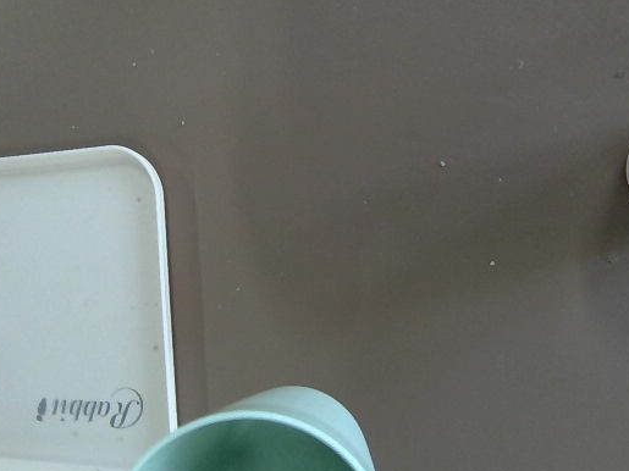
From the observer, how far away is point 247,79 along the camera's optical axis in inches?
13.63

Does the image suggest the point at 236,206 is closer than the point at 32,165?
Yes

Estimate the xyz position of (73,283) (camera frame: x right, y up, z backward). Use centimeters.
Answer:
(-16.3, -3.3, -39.0)

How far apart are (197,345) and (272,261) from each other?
76 millimetres

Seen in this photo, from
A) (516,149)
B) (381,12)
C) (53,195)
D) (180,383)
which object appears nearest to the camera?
(516,149)

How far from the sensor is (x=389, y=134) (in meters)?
0.32

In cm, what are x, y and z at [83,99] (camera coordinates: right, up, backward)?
(-15.5, 9.2, -38.5)

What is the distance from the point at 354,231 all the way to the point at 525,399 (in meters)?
0.13

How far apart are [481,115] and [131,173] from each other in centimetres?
22.2

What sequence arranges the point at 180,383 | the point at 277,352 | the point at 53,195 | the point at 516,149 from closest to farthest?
1. the point at 516,149
2. the point at 277,352
3. the point at 180,383
4. the point at 53,195

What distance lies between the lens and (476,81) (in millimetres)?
303

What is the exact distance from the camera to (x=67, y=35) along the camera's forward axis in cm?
38.7

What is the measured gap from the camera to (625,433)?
0.934ft

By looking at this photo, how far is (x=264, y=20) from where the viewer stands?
0.34m

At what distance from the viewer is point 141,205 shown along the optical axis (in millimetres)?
371

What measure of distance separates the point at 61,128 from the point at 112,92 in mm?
47

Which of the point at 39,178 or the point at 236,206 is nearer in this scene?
the point at 236,206

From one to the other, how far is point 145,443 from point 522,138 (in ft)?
0.99

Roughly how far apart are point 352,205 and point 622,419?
0.18 m

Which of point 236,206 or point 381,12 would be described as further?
point 236,206

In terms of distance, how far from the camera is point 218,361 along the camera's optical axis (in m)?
0.36

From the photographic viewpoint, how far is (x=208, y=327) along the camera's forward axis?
14.15 inches

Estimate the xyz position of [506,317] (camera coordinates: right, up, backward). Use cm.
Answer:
(10.4, -4.5, -30.2)
